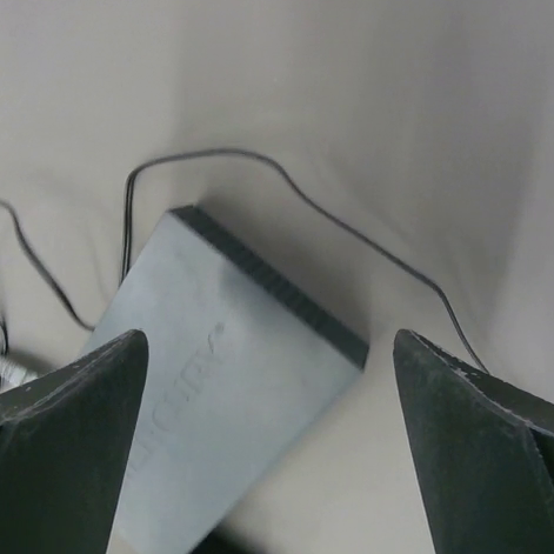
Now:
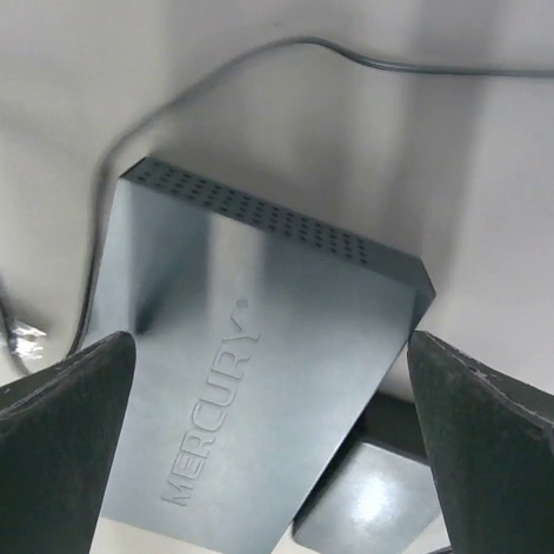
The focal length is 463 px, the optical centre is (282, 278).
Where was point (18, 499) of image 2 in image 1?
on the gripper
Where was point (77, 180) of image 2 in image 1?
hidden
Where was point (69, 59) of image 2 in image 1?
[78, 329]
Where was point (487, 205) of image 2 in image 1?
[316, 457]
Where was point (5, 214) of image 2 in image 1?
hidden
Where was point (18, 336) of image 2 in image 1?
hidden
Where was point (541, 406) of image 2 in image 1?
on the gripper
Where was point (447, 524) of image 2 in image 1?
on the gripper
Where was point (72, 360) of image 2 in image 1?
on the gripper
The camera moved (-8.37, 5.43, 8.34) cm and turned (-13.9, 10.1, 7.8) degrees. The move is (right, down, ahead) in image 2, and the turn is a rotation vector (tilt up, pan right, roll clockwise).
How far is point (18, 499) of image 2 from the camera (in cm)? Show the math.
In image 1: it moves with the camera, so can't triangulate
Depth ≈ 8.1 cm
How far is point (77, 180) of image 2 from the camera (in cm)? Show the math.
In image 1: hidden, so can't triangulate
Depth ≈ 15.6 cm
